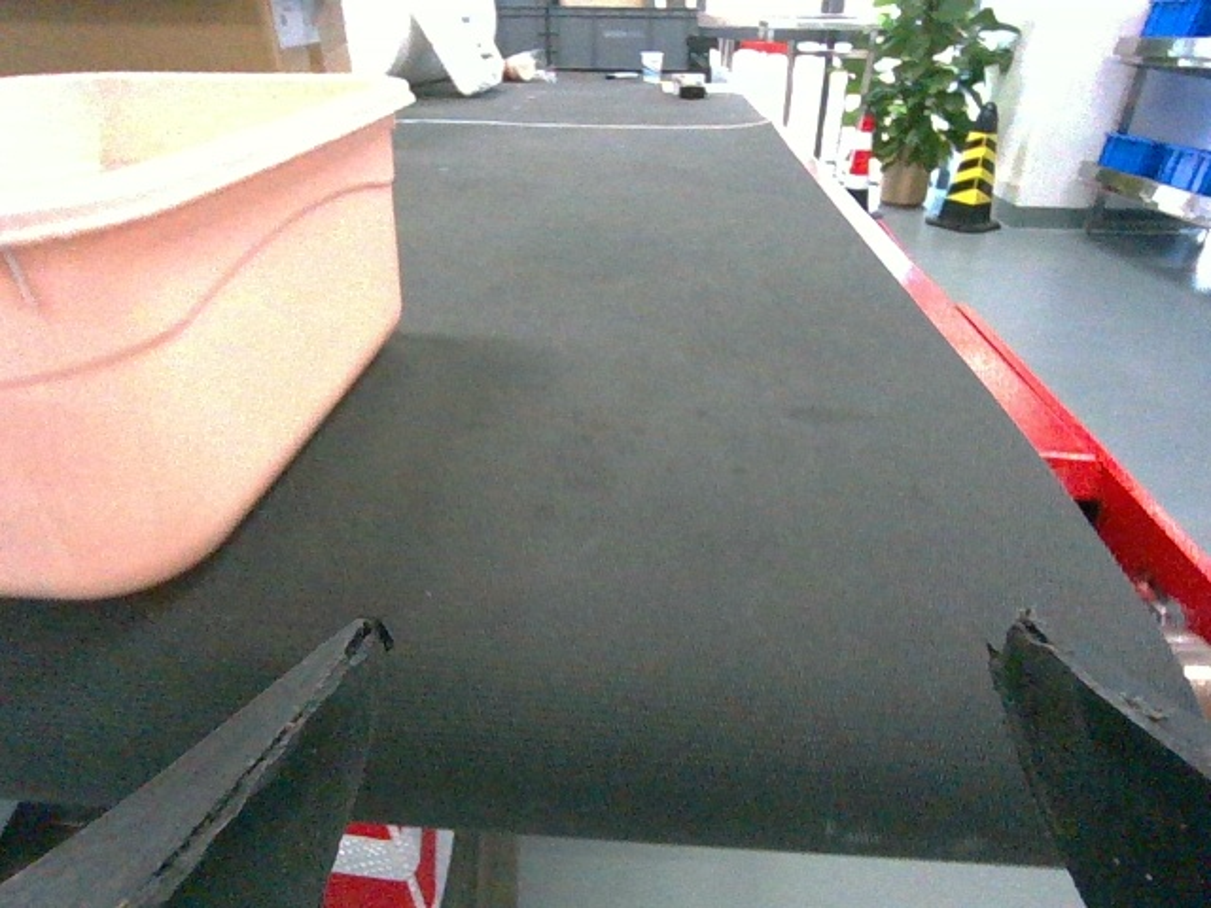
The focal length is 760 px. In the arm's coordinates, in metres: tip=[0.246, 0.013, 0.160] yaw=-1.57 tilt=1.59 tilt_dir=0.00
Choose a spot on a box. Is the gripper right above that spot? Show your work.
Box: at (199, 260)
Where the gripper would land: below the picture
Gap right in the picture ~ -0.147 m
Gap up in the picture ~ 0.164 m
Picture right, in the arm's axes = (cos(yaw), sin(yaw)) = (cos(-1.57), sin(-1.57)) = (0.001, -1.000)
Picture up, in the arm's axes = (-sin(yaw), cos(yaw)) = (1.000, 0.001)
Move = gap right * picture right + gap up * picture up = -0.147 * (0.001, -1.000) + 0.164 * (1.000, 0.001) = (0.164, 0.147) m
New position = tip + move = (0.246, 0.013) + (0.164, 0.147) = (0.410, 0.160) m
Distance to move = sqrt(0.164**2 + 0.147**2) = 0.220 m
Lined up (within 0.02 m)? 0.220 >= 0.02, so no
